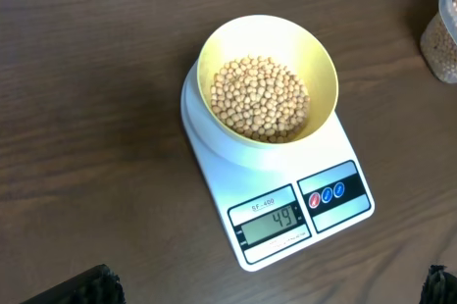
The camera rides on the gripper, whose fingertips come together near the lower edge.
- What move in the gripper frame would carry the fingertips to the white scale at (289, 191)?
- right: 15 mm, down: 75 mm, forward: 199 mm
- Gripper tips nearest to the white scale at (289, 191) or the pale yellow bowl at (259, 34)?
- the white scale
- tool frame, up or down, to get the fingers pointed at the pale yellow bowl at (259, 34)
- up
